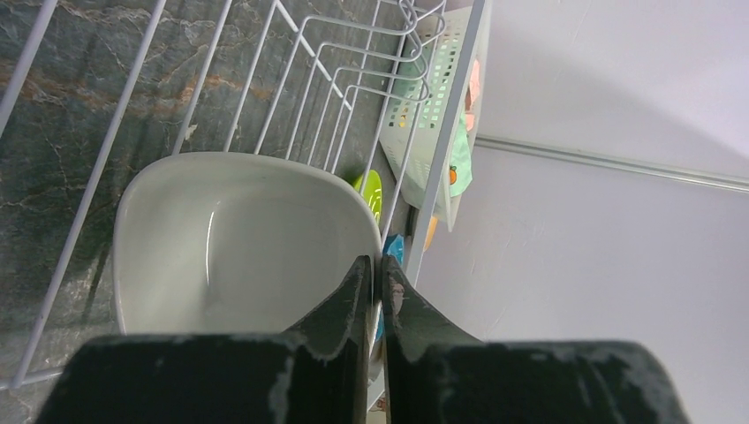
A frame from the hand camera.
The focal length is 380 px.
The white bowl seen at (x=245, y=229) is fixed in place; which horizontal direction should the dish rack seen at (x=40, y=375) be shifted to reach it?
right
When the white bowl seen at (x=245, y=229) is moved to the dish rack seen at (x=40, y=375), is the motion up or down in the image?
down
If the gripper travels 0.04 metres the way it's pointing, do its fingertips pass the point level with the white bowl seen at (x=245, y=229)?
Yes
